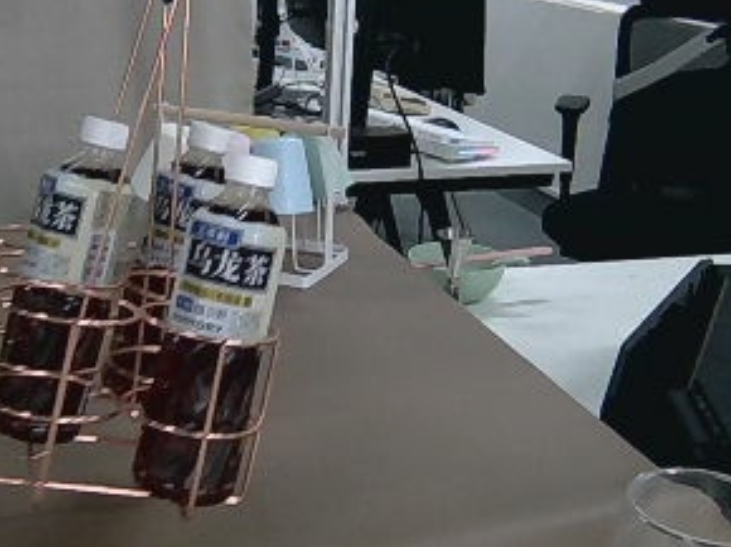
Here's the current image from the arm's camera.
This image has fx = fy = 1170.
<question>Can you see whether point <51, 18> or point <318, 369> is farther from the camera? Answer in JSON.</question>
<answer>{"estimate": "point <51, 18>"}</answer>
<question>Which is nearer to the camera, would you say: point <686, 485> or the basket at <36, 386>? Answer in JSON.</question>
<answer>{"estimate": "point <686, 485>"}</answer>
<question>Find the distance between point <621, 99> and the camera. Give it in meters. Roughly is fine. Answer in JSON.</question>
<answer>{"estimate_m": 3.45}</answer>
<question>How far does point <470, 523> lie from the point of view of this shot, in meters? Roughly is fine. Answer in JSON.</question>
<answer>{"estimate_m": 0.85}</answer>
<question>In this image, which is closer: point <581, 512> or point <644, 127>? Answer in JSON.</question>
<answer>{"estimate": "point <581, 512>"}</answer>
